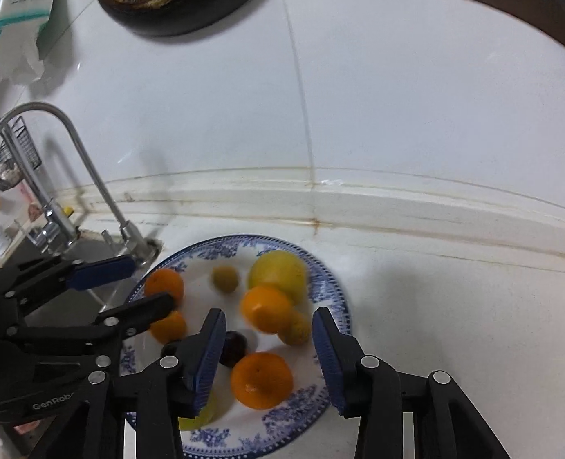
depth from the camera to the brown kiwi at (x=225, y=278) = 0.22 m
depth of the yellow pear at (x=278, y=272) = 0.18 m
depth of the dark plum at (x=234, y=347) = 0.16 m
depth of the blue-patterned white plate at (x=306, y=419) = 0.12 m
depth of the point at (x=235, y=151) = 0.26 m
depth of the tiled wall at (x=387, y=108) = 0.19 m
